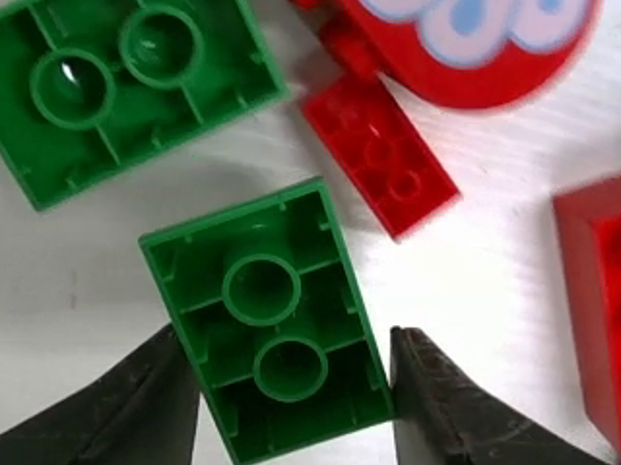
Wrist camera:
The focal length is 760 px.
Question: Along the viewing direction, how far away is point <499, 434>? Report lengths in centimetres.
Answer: approx. 9 cm

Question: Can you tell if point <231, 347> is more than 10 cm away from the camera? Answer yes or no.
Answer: yes

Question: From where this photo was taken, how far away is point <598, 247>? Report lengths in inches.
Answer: approx. 6 in

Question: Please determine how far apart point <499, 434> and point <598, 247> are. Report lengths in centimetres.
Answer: approx. 8 cm

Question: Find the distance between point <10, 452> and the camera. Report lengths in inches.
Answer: approx. 3 in

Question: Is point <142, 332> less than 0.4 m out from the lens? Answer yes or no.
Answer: yes

